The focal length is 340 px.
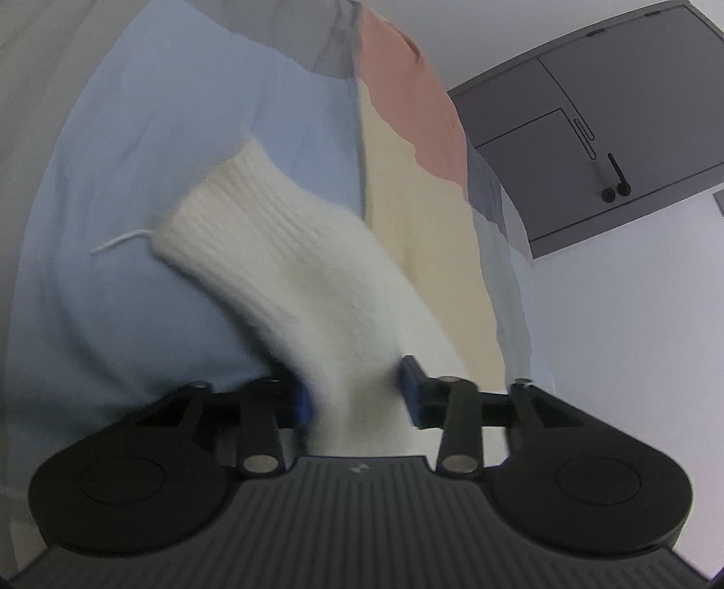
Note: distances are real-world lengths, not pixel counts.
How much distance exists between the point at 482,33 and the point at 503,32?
94mm

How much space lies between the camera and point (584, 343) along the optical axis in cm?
91.4

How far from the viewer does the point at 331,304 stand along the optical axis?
0.13 meters

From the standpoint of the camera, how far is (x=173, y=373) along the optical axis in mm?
95

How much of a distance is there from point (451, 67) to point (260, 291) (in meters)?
1.51

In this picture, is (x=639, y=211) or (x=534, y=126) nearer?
(x=639, y=211)

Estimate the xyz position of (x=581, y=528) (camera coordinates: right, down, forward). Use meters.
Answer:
(0.037, 0.040, 0.037)

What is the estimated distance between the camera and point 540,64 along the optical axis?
41.04 inches

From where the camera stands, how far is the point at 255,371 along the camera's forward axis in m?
0.12

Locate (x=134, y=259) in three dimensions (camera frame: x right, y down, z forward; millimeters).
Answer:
(-74, -10, 89)

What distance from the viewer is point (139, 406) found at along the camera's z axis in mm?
83

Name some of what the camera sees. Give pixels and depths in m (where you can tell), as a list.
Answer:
- loose thread [120, 240]
- bed cover [159, 136]
- grey door [588, 113]: 0.956 m

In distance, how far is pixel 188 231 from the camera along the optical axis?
0.10 metres

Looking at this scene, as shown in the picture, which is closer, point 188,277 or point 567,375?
point 188,277

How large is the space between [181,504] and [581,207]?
1314mm

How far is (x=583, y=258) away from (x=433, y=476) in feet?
3.93

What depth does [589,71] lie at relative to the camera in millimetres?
921

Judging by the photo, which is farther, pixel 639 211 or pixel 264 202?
pixel 639 211
